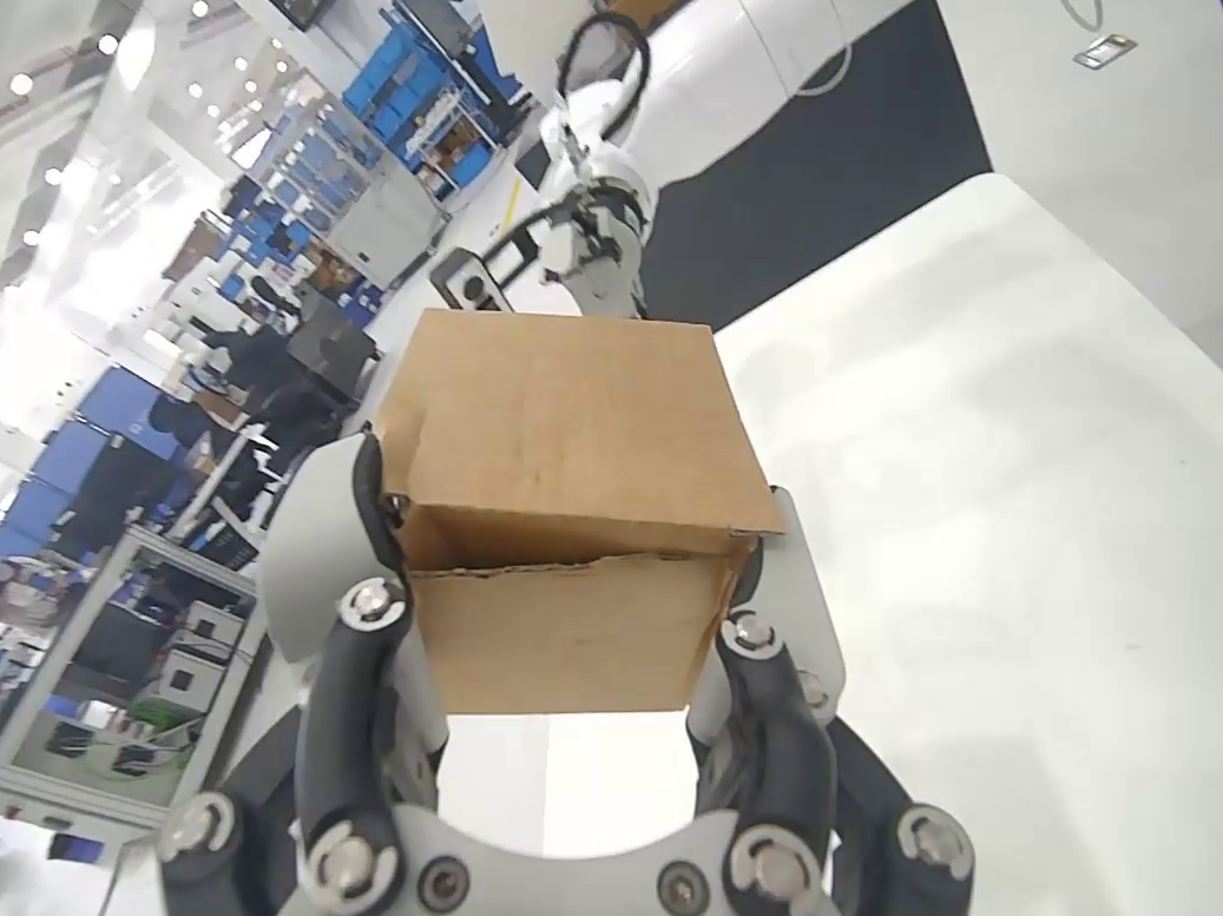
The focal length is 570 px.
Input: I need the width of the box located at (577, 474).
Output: 69 mm.
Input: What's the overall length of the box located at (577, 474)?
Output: 103 mm.
